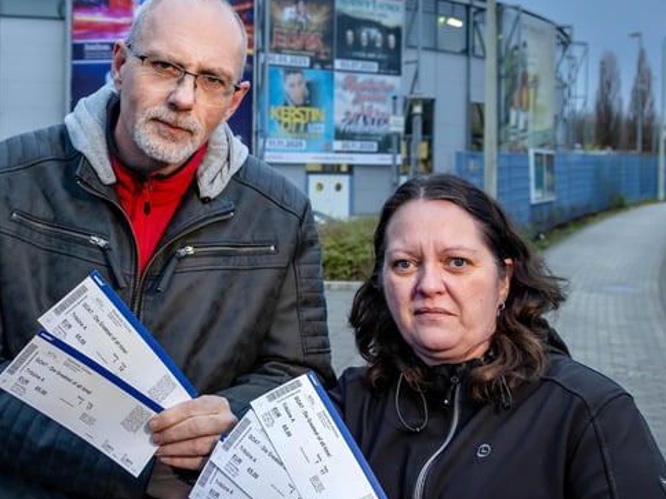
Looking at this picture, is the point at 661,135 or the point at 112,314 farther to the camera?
the point at 661,135

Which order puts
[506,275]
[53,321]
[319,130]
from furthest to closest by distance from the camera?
1. [319,130]
2. [506,275]
3. [53,321]

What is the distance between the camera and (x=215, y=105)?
1.91m

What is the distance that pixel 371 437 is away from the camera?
1.83 metres

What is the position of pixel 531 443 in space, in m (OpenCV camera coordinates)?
(0.36, 0.35, 1.69)

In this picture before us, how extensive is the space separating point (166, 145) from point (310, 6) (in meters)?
36.4

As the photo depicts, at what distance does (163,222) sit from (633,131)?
265ft

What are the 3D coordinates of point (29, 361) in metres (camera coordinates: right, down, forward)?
(-0.56, 0.21, 1.56)

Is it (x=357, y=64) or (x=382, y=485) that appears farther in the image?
(x=357, y=64)

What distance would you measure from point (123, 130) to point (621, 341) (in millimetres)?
9592

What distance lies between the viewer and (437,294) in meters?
1.80

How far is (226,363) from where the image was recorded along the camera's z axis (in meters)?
1.93

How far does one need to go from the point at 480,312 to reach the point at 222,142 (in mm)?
689

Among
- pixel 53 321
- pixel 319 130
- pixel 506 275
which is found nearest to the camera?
pixel 53 321

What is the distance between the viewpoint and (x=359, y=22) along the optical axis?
3814 centimetres

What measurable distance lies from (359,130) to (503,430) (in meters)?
36.6

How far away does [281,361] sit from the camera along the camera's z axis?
6.67 ft

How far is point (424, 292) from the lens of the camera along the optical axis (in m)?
1.80

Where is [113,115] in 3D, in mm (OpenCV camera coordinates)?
(-520, -319, 2017)

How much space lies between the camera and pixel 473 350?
1.84m

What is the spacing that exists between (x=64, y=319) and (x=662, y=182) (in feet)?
150

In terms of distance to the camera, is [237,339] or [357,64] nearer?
[237,339]

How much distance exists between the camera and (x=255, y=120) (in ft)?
115
